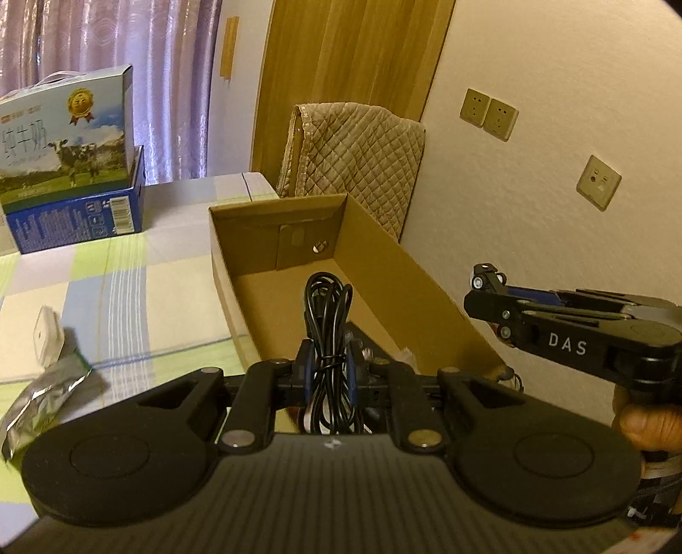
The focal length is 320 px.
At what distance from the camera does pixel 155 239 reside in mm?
512

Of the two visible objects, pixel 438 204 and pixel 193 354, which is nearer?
pixel 193 354

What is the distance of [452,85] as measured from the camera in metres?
0.750

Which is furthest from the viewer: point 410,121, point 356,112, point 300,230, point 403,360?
point 410,121

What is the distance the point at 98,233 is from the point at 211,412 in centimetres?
56.8

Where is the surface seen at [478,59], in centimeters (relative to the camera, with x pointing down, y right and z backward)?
(-56.2, 39.2, -64.7)

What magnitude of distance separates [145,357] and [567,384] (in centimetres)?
88.8

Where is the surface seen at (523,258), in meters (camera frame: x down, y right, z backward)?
(-0.030, 0.474, -0.686)

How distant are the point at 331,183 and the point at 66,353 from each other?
70.2 centimetres

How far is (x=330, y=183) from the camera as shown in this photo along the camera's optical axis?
0.806 metres

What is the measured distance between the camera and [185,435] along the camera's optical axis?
0.057m

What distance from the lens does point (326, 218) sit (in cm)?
49.0

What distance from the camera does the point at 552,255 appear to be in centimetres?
61.4

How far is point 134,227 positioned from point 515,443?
2.017 ft

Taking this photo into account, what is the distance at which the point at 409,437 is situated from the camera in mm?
60

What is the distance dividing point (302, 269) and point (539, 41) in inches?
29.91

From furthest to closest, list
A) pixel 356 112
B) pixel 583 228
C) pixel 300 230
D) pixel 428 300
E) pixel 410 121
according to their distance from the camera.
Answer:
1. pixel 410 121
2. pixel 356 112
3. pixel 583 228
4. pixel 300 230
5. pixel 428 300

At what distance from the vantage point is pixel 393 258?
418 millimetres

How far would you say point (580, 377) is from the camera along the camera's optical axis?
1.858ft

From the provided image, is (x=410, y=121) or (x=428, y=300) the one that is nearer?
(x=428, y=300)

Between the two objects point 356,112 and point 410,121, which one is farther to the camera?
point 410,121

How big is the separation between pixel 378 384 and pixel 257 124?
0.731 metres

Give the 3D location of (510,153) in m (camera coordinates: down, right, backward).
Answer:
(-0.288, 0.440, -0.657)
